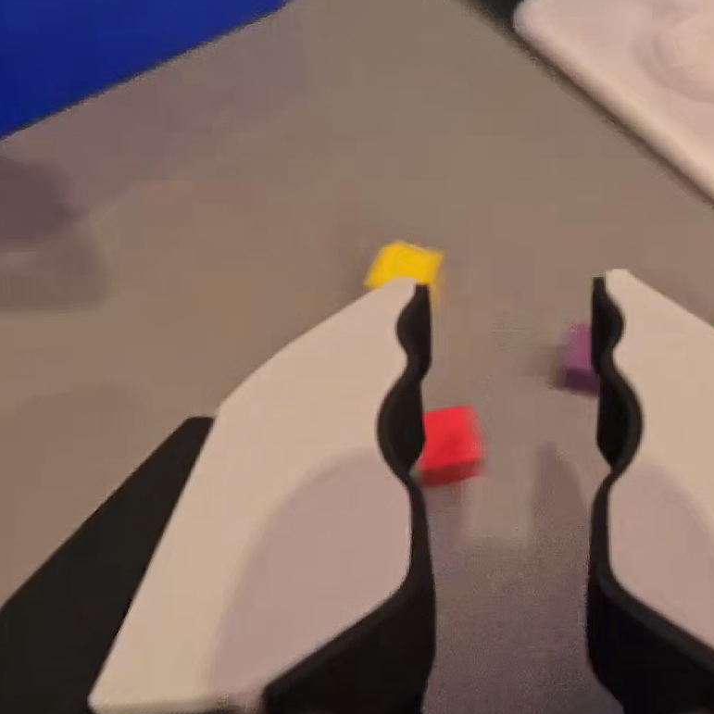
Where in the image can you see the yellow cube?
(404, 264)

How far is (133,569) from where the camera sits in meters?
0.082

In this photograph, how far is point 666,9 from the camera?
0.459 metres

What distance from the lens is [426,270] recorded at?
360 millimetres

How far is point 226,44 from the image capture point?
487 millimetres

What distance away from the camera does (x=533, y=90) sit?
445mm

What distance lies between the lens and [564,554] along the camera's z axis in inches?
12.37

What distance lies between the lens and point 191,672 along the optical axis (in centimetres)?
7.1

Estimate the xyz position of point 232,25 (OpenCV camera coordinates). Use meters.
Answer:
(-0.068, -0.212, 0.489)

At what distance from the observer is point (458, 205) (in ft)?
1.342
